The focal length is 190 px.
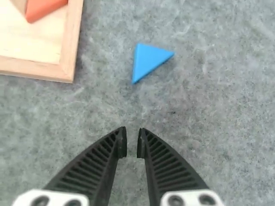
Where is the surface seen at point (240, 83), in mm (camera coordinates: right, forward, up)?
(108, 202, 17)

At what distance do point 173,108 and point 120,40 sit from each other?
0.250 feet

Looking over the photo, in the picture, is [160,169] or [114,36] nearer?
[160,169]

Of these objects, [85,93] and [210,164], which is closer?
[85,93]

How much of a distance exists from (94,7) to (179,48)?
0.278 feet

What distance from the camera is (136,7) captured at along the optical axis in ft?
0.590

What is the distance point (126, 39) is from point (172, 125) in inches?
3.39

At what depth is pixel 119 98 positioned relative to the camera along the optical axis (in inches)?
6.37

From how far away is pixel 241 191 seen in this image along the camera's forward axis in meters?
0.182

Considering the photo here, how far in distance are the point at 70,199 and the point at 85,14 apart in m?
0.144

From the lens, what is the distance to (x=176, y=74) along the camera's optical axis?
181 mm

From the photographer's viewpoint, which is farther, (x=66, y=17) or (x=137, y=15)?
(x=137, y=15)

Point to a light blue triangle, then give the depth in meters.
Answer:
(148, 60), 0.168 meters

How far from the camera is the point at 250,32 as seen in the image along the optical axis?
0.718ft

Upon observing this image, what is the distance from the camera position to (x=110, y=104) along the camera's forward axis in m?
0.159

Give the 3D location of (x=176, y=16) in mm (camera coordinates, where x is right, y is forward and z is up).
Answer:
(39, 191, 82)

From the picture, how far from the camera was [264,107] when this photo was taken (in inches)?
8.15

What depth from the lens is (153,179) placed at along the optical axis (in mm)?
92
